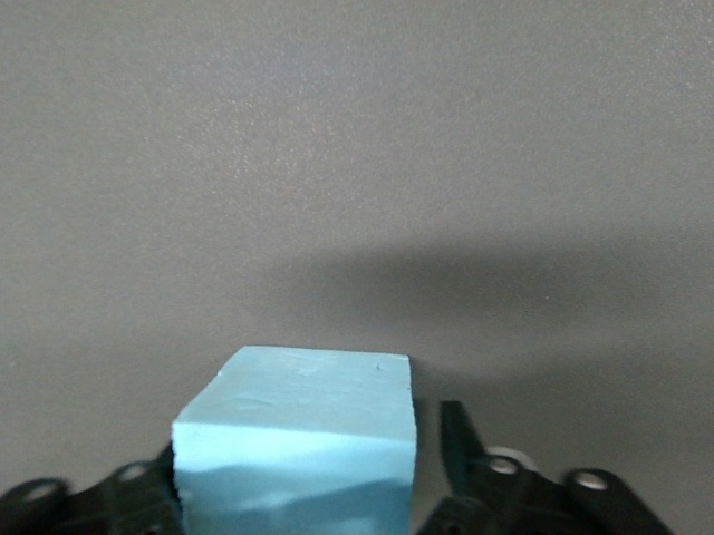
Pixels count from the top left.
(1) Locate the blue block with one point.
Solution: 296,447
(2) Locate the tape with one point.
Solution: I can't find the tape in this picture.
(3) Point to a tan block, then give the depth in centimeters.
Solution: I can't spot any tan block.
